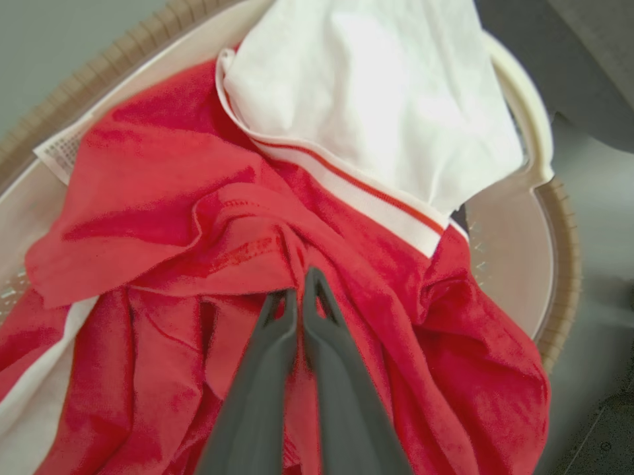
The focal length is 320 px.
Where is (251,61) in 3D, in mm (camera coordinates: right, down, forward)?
(-29, -77, 141)

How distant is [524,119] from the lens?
14.4 centimetres

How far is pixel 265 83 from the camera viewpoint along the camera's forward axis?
0.139m

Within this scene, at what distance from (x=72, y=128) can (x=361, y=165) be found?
0.124 m

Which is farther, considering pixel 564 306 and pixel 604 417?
pixel 604 417

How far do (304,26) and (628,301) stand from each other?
47.7 centimetres

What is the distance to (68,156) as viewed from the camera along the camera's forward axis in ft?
0.440

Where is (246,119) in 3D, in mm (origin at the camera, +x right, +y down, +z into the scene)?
(-30, -50, 137)

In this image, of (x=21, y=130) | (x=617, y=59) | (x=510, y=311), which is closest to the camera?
(x=21, y=130)

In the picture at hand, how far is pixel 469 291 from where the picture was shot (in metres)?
0.150

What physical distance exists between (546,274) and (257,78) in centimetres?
16.6

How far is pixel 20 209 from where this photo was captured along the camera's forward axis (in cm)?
13.0

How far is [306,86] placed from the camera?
0.462ft

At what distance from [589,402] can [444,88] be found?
418mm

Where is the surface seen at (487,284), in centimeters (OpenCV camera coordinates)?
(10.0, 2.8, 19.6)

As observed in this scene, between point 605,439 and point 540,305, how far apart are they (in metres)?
0.304

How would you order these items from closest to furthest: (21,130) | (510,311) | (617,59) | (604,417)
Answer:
(21,130), (510,311), (617,59), (604,417)

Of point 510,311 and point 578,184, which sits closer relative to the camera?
point 510,311

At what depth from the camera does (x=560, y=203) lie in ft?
0.516

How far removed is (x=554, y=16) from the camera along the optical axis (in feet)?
0.788

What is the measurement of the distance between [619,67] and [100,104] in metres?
0.335

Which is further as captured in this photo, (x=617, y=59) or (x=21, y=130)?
(x=617, y=59)

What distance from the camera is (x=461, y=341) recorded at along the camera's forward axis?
14.8 centimetres
